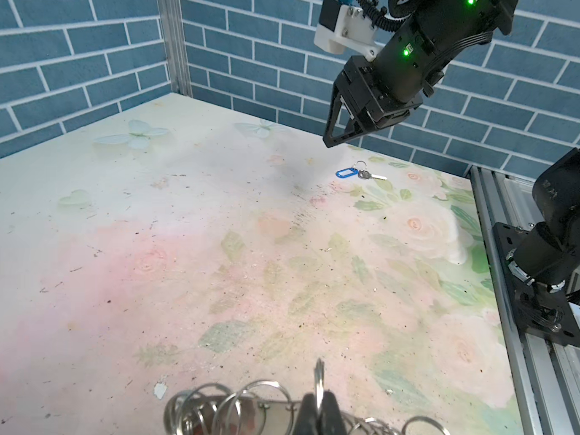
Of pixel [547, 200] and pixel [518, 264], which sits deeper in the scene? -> Comparing how far pixel [547, 200] and pixel [518, 264] are from the camera, the farther is pixel [518, 264].
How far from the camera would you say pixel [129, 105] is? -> Along the camera's viewing axis, pixel [129, 105] is 26.3 inches out.
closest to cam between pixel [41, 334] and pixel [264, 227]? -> The nearer to the camera, of pixel [41, 334] and pixel [264, 227], is pixel [41, 334].
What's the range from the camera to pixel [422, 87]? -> Pixel [422, 87] is at a depth of 10.8 inches.
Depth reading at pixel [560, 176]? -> The estimated depth of pixel [560, 176] from the camera is 11.0 inches.
